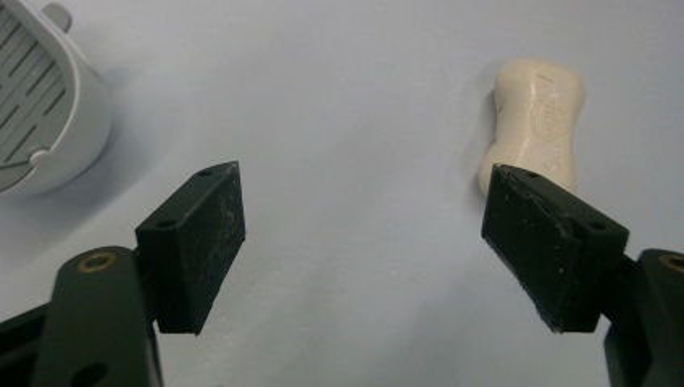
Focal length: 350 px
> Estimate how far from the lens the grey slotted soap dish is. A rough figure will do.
7 inches
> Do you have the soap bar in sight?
yes
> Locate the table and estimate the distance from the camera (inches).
(355, 97), 9 inches
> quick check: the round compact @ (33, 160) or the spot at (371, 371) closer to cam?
not in the image
